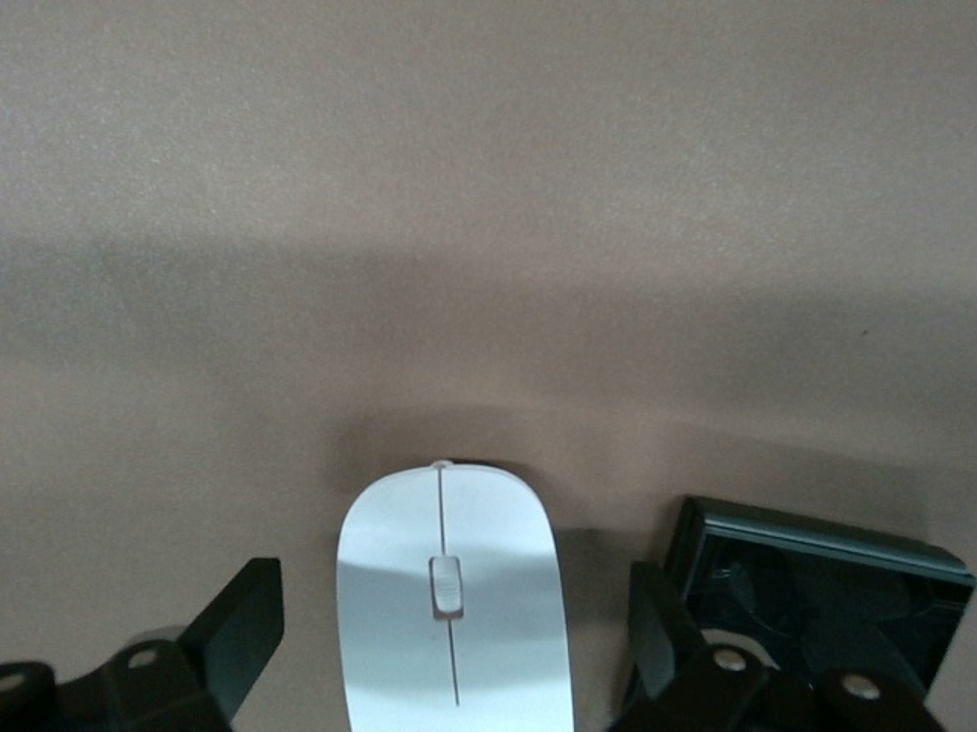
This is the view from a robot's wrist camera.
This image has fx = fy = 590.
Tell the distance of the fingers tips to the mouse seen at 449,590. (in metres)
0.025 m
